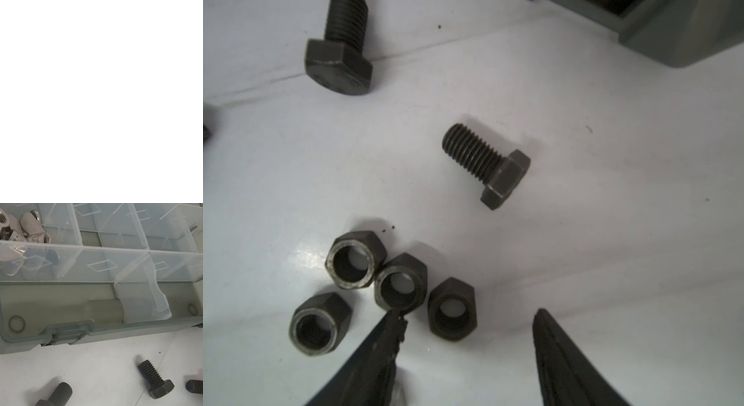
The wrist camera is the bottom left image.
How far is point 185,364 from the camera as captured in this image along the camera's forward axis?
0.297m

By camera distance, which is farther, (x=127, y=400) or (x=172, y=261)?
(x=172, y=261)

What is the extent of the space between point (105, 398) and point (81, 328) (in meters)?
0.081

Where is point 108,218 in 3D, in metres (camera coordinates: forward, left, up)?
(0.274, -0.004, 0.090)

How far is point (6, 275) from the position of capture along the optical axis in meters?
0.188

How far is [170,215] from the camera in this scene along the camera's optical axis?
304 millimetres

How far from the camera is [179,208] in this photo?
29.7cm

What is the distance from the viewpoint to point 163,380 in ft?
0.805

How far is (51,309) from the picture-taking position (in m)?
0.218

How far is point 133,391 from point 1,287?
16.1cm

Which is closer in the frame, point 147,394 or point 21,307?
point 21,307

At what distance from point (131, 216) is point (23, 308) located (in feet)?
0.454

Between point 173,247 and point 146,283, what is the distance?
8.8cm

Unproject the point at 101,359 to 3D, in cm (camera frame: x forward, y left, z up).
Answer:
(23.2, 0.1, -5.2)

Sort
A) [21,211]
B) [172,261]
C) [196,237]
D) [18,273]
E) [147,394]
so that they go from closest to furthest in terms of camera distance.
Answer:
[18,273]
[21,211]
[147,394]
[172,261]
[196,237]

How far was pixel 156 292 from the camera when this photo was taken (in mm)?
228

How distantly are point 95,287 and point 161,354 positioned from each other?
0.104 metres

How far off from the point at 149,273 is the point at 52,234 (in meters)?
0.100

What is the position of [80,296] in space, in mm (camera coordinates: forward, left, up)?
(244, 23, 7)

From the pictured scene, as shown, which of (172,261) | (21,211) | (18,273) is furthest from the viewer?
(172,261)

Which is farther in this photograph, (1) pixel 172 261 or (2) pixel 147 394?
(1) pixel 172 261

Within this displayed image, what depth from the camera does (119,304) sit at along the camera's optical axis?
26.7 cm

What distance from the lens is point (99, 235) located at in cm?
29.0
